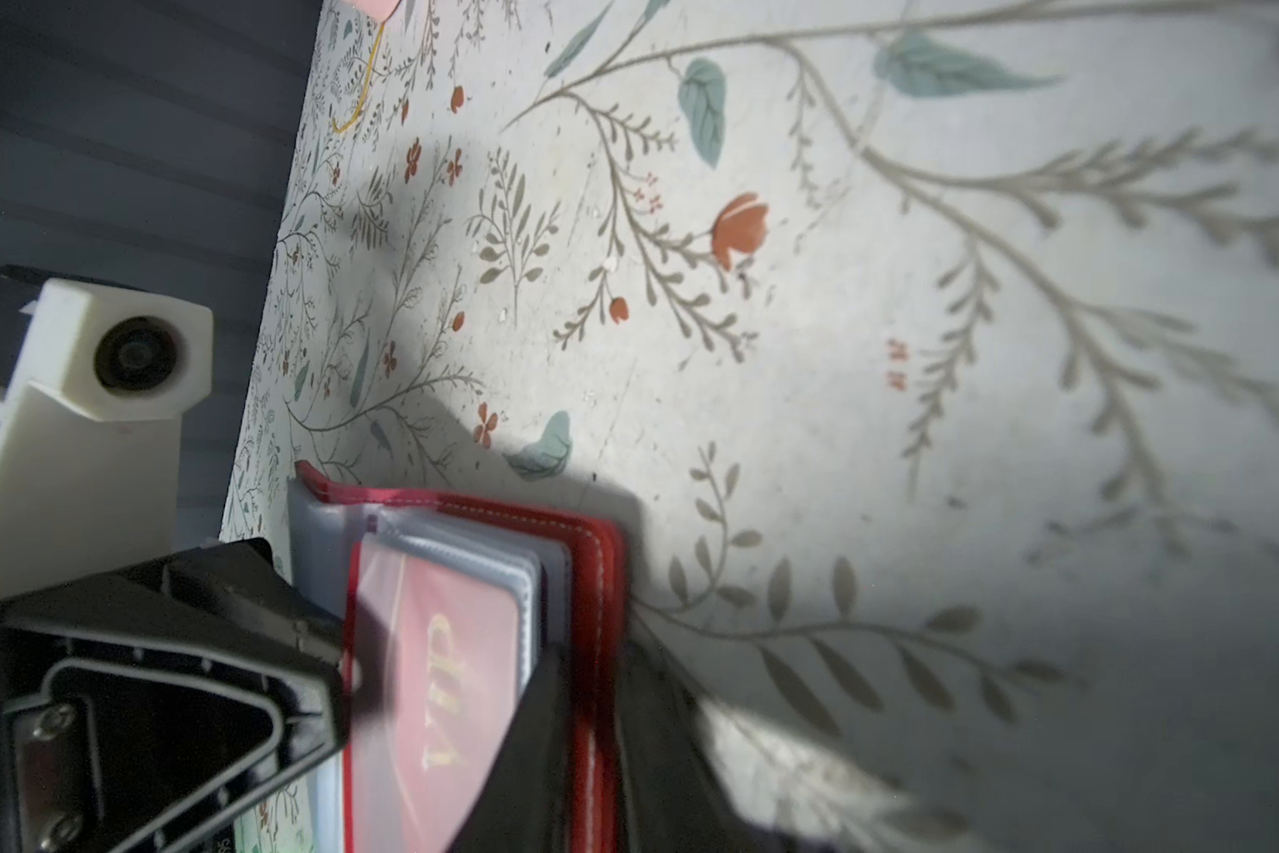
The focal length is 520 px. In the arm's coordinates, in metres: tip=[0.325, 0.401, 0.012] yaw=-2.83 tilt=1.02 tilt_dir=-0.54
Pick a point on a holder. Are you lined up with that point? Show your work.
Holder: pixel (598, 568)
Going straight down, the gripper lands at: (603, 677)
Offset right in the image ≈ 0.004 m
Offset up in the image ≈ 0.019 m
Image right, in the arm's axes = (cos(yaw), sin(yaw)) = (cos(-2.83), sin(-2.83)) = (-0.952, -0.307)
Image up, in the arm's axes = (-sin(yaw), cos(yaw)) = (0.307, -0.952)
Move = offset right × image right + offset up × image up = 0.004 × (-0.952, -0.307) + 0.019 × (0.307, -0.952) = (0.002, -0.019) m
New position = tip + move = (0.325, 0.401) + (0.002, -0.019) = (0.327, 0.382) m
Length of the move = √(0.002² + (-0.019)²) = 0.019 m
Lined up (within 0.02 m)? 0.019 < 0.02, so yes
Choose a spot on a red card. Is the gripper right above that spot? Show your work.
Red card: pixel (435, 673)
Going straight down, the gripper lands at: (603, 677)
Offset right in the image ≈ -0.027 m
Offset up in the image ≈ -0.001 m
Image right, in the arm's axes = (cos(yaw), sin(yaw)) = (cos(-2.83), sin(-2.83)) = (-0.952, -0.307)
Image up, in the arm's axes = (-sin(yaw), cos(yaw)) = (0.307, -0.952)
Move = offset right × image right + offset up × image up = -0.027 × (-0.952, -0.307) + (-0.001) × (0.307, -0.952) = (0.025, 0.009) m
New position = tip + move = (0.325, 0.401) + (0.025, 0.009) = (0.350, 0.410) m
Length of the move = √(0.025² + 0.009²) = 0.027 m
Lined up (within 0.02 m)? 0.027 ≥ 0.02, so no
